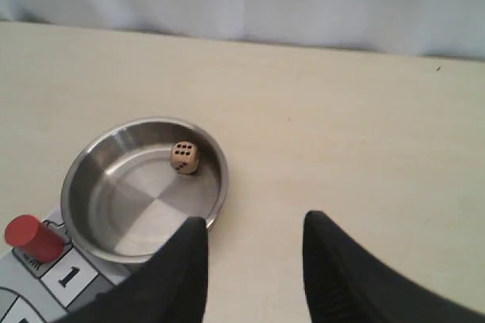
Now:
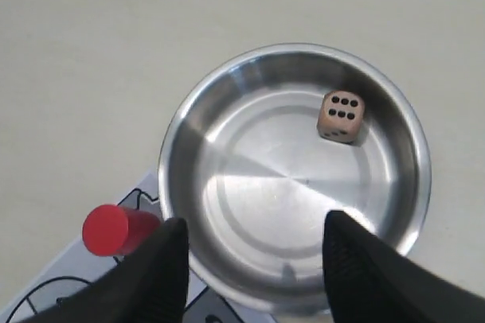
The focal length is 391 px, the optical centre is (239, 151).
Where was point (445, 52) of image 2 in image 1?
[246, 124]
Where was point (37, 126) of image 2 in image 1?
out of view
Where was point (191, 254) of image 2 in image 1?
[82, 238]
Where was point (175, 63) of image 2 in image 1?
[81, 140]
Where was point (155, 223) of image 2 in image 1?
[59, 239]
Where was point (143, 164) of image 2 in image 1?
[53, 204]
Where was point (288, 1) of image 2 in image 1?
[157, 103]
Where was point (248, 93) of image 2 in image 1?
[129, 151]
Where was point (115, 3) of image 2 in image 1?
[41, 108]
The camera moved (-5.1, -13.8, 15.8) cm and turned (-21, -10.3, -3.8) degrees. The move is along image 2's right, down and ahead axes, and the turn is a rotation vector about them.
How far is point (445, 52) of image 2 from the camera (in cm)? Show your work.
Match in image 1: (246, 124)
Lens distortion: small
Corrected for the turn = (246, 124) rotated by (21, 10.3, 3.8) degrees = (330, -30)
Shift in x = 330 − 445 = -115 px
Pixels from centre = 330 − 239 = 91 px
Depth = (focal length × move right − pixels from centre × move ahead) ÷ shift = (391 × (-5.1) − 91 × 15.8) ÷ (-115) = (-1994.1 − 1437.8) ÷ (-115) = -3431.9 ÷ (-115) = 29.8 cm
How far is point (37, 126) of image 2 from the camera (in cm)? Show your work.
Match in image 1: out of view, so can't triangulate
Depth ≈ 35.9 cm
